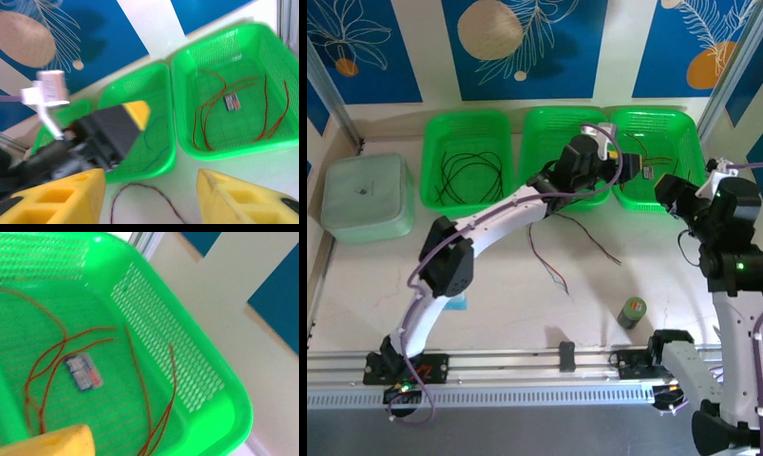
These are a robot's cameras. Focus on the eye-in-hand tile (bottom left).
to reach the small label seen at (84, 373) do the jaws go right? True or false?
False.
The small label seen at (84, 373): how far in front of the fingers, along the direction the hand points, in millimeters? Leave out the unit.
254
